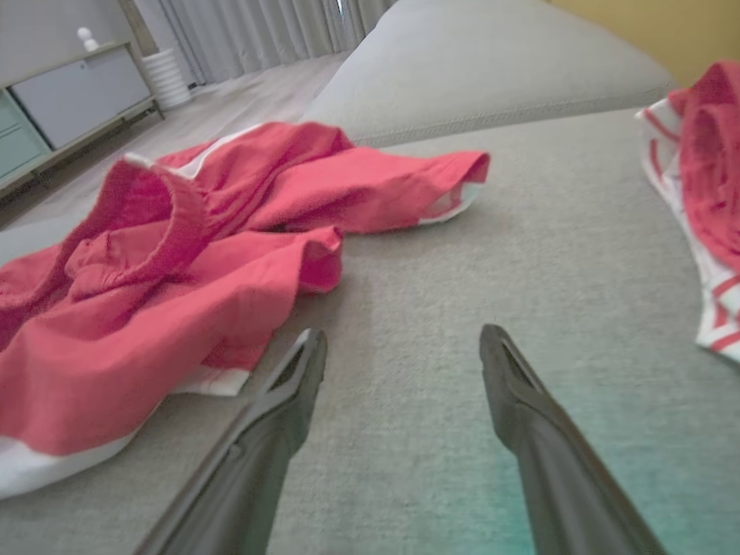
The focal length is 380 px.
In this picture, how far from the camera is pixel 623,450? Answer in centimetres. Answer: approx. 10.6 cm
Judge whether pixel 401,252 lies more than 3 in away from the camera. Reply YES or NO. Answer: YES
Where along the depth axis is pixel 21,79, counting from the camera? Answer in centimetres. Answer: approx. 189.7 cm
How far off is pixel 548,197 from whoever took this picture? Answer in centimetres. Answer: approx. 21.4 cm
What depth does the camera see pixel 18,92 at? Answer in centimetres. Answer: approx. 187.9 cm
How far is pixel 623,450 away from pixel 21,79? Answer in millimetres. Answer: approx. 2670 mm
